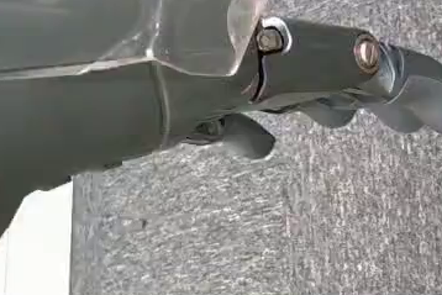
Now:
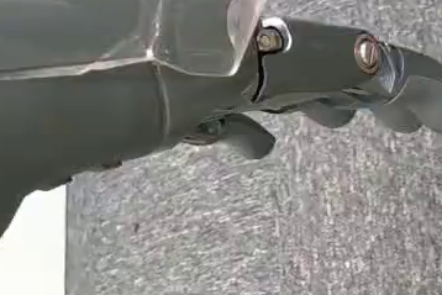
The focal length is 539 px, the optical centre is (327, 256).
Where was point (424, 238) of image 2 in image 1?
[439, 243]
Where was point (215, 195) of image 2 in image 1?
[225, 193]
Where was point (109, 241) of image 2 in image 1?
[115, 236]
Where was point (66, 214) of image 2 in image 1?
[72, 208]
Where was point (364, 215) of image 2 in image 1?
[378, 217]
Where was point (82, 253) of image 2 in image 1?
[87, 248]
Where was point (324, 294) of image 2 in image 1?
out of view
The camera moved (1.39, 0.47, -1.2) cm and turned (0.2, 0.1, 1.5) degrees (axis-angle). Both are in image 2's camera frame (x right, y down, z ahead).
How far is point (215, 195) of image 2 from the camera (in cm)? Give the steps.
Match in image 1: (225, 193)
Lens distortion: small
With the camera's turn undone = (225, 193) rotated by (-0.2, -0.1, -1.5) degrees = (222, 198)
Disparity in x = 222 − 215 = 7 px, too small to triangulate
Estimated depth ≈ 85.2 cm
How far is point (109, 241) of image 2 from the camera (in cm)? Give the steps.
Match in image 1: (115, 236)
Lens distortion: small
With the camera's turn undone = (115, 236) rotated by (-0.2, -0.1, -1.5) degrees = (114, 243)
Disparity in x = 114 − 109 = 5 px, too small to triangulate
Estimated depth ≈ 99.6 cm
